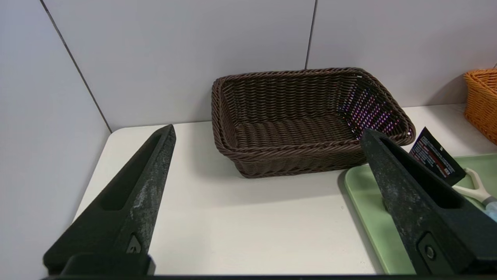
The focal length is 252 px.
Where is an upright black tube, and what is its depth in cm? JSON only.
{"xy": [437, 155], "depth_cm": 30.1}
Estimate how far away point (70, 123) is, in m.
0.395
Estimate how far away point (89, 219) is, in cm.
6.8
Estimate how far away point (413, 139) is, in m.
0.352
